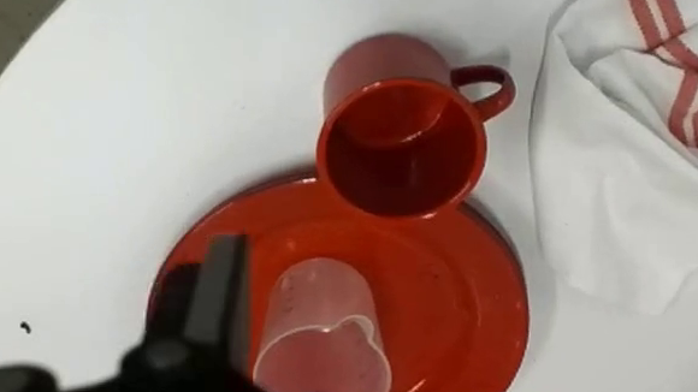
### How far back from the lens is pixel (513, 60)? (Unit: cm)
54.0 centimeters.

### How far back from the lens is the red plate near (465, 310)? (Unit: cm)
62.6 centimeters.

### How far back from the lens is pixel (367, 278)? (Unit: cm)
61.5 centimeters.

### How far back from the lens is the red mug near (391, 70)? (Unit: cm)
47.9 centimeters.

